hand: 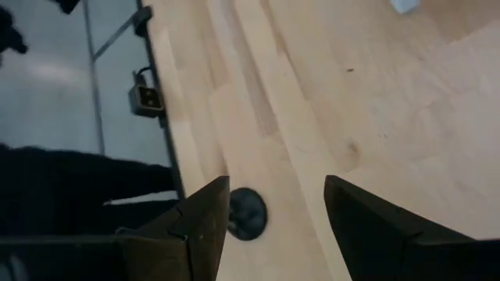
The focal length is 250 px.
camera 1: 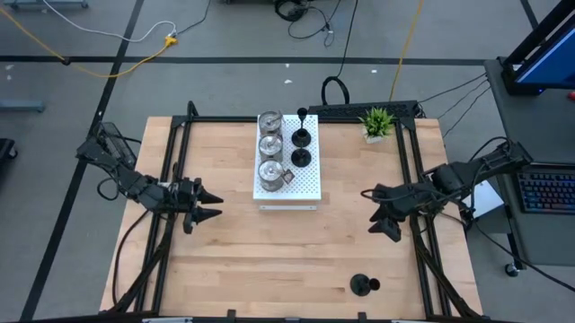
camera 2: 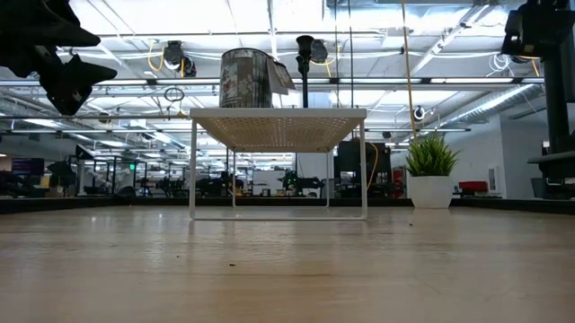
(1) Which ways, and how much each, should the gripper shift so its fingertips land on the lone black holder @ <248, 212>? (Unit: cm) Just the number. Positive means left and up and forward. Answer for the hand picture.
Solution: [+1.4, -14.1, +17.5]
